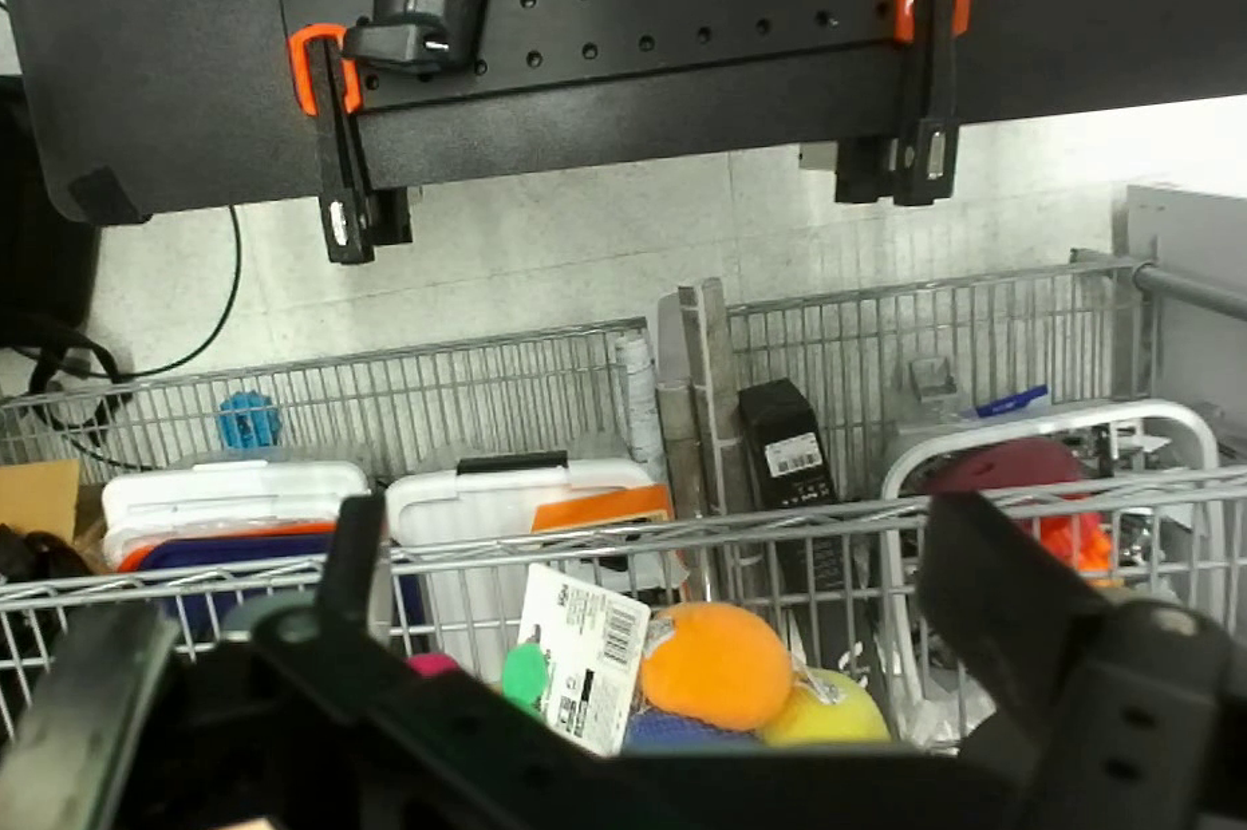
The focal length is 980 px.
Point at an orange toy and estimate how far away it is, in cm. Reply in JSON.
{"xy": [715, 666], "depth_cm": 52.9}
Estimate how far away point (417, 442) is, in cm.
128.2
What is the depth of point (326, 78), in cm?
44.4
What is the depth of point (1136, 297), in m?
1.112
